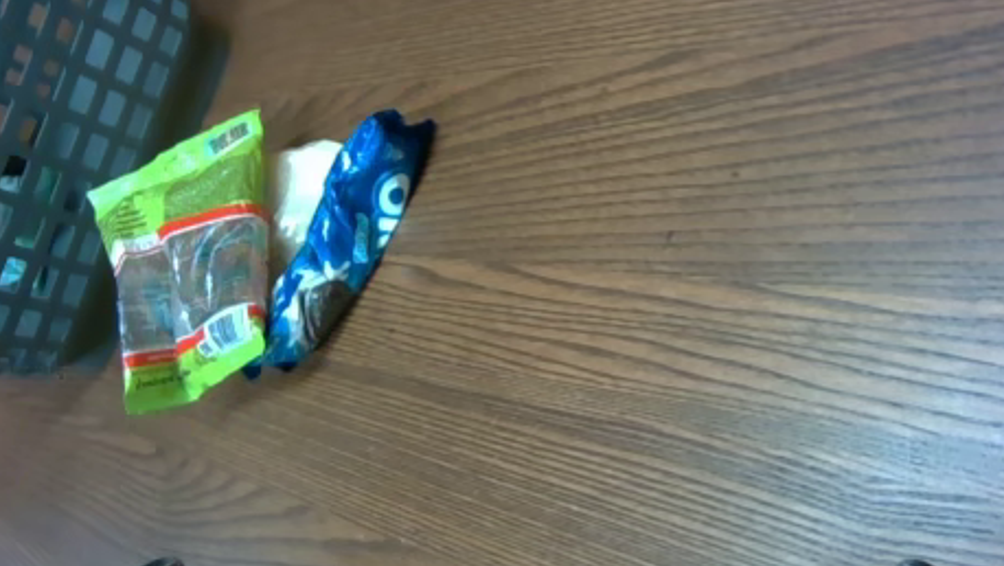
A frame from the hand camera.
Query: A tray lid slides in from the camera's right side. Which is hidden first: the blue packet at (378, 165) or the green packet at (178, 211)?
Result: The blue packet.
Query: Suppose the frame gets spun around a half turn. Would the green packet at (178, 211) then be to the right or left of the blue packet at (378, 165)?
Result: Right.
